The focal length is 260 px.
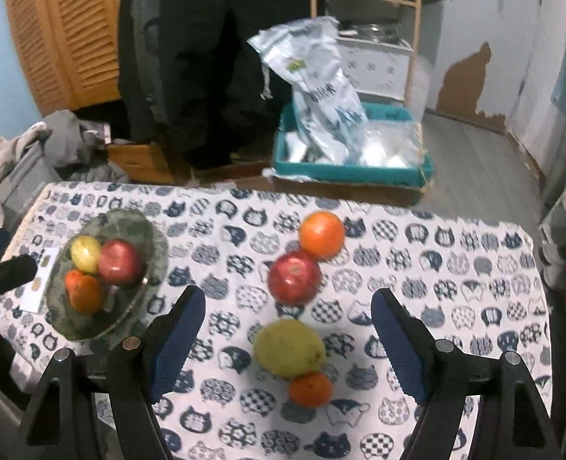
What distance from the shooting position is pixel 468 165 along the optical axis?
3.517 feet

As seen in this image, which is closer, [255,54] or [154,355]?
[154,355]

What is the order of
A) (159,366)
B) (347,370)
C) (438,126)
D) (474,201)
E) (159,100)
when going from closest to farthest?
1. (159,366)
2. (347,370)
3. (159,100)
4. (474,201)
5. (438,126)

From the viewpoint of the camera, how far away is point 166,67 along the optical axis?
472 mm

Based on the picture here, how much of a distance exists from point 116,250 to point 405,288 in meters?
0.42

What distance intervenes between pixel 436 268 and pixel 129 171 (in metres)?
1.13

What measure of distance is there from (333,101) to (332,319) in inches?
19.09

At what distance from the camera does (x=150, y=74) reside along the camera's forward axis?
1.699 feet

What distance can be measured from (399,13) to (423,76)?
0.952ft

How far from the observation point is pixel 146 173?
3.153 feet

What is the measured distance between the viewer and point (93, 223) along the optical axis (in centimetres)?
41.1

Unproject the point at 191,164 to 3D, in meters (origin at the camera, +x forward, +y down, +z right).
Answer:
(0.988, -0.259, -0.369)

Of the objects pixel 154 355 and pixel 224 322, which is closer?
pixel 154 355

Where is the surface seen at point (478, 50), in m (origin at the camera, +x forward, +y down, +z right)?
(0.923, -1.025, 1.124)

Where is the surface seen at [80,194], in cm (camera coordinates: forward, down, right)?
(49.0, -8.2, -48.6)

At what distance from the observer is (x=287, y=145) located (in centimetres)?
62.3

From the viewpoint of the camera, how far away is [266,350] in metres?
0.25

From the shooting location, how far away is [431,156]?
1.12 metres

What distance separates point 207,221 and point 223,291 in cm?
12.0

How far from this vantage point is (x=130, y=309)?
29.1 centimetres

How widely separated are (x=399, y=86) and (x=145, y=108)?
727 mm

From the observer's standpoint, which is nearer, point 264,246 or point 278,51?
point 264,246

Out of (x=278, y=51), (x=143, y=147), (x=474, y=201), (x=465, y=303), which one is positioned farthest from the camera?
(x=474, y=201)
